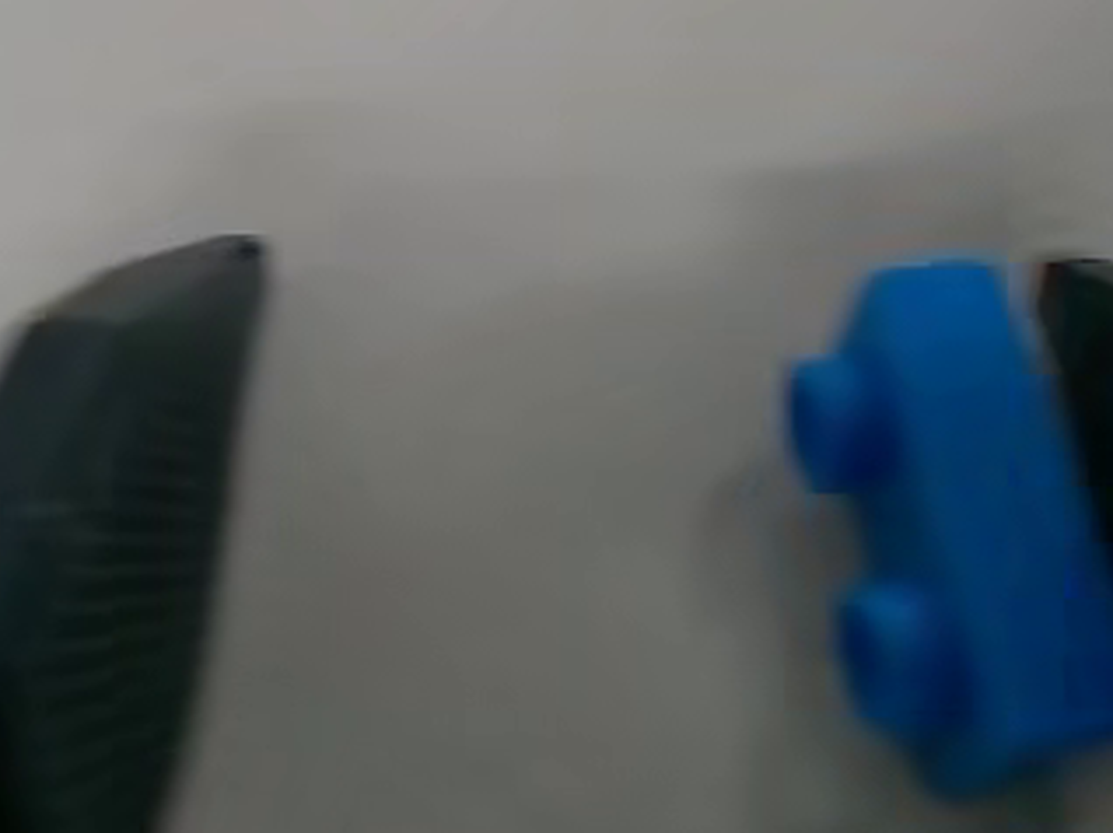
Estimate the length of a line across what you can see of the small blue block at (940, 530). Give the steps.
Actual span ~ 1.4 cm
Opposite edges: (864, 553), (1082, 489)
Apparent span = sqrt((1082 - 864)**2 + (553 - 489)**2) = 227 px
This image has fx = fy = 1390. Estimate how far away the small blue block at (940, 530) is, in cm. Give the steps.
Distance from the camera = focal length * actual span / apparent span = 1390 * 1.4 / 227 = 8.6 cm
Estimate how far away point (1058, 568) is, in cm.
8.1
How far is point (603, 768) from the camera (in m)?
0.085
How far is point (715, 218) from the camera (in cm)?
10.6
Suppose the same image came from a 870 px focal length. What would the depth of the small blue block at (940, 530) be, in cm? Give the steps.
Distance from the camera = focal length * actual span / apparent span = 870 * 1.4 / 227 = 5.4 cm
